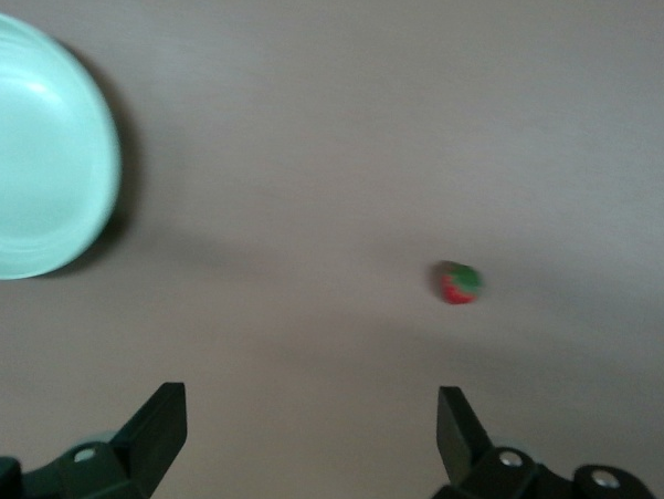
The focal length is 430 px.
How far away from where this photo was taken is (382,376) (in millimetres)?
378

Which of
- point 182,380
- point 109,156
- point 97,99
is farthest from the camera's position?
point 182,380

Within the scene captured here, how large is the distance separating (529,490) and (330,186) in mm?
276

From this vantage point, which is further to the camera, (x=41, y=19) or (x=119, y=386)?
(x=119, y=386)

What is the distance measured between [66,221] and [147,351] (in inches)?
5.04

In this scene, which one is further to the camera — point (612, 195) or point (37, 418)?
point (37, 418)

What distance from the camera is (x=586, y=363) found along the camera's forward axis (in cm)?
37.0

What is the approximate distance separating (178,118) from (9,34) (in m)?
0.13

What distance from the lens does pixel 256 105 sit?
1.097ft

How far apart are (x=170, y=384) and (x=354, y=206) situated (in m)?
0.23

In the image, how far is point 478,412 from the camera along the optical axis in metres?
0.38

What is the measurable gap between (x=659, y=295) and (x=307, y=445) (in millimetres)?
334

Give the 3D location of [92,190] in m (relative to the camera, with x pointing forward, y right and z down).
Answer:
(0.345, -0.193, -0.047)

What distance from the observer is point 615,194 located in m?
0.34

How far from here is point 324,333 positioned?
0.37 metres

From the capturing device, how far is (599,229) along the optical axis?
0.34m

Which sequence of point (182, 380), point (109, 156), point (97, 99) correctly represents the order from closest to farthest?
1. point (97, 99)
2. point (109, 156)
3. point (182, 380)

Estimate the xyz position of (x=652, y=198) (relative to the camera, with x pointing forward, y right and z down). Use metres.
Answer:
(0.339, 0.259, -0.041)

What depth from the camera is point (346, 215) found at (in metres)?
0.35

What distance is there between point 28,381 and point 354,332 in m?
0.30

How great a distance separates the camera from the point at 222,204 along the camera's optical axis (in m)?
0.35

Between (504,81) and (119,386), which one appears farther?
(119,386)

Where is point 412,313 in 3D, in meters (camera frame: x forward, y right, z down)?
(0.365, 0.069, 0.055)
